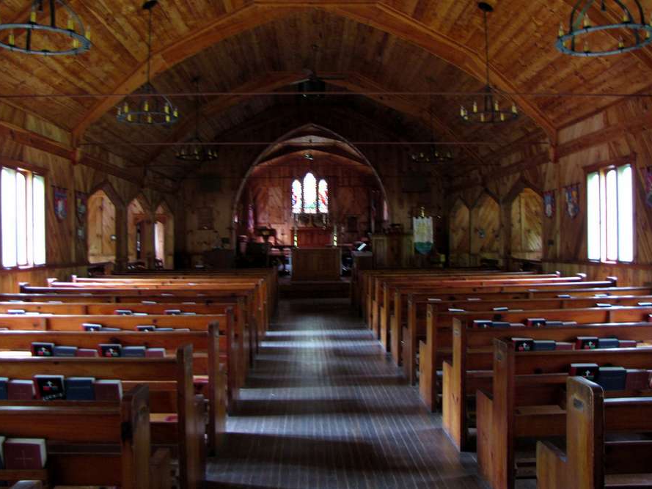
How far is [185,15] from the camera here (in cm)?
1034

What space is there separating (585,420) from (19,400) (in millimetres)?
2624

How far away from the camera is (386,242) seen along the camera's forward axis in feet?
61.2

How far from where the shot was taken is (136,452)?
2.31 metres

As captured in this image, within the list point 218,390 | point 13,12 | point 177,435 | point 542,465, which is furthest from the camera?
point 13,12

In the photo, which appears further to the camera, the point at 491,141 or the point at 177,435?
the point at 491,141

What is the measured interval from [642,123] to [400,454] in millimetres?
6977

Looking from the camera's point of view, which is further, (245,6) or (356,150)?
(356,150)

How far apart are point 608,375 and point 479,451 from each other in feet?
3.63

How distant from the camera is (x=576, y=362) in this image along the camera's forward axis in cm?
352

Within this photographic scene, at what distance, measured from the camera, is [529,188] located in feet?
49.3

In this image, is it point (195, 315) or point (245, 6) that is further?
point (245, 6)

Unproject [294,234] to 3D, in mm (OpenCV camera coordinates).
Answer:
(-1289, -420, 24254)

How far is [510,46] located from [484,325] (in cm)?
676

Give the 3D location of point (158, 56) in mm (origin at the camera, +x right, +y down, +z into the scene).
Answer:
(-3071, -3447, 10853)

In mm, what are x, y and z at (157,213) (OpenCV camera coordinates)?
(-5924, -1082, 20847)

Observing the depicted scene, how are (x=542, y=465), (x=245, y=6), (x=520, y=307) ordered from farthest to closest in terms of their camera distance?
(x=245, y=6) > (x=520, y=307) > (x=542, y=465)

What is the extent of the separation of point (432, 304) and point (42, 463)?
397cm

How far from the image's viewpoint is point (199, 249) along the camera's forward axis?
2076 cm

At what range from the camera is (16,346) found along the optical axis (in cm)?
438

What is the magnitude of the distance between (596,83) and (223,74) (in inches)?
361

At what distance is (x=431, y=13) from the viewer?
1048 centimetres

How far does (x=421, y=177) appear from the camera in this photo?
21021 mm
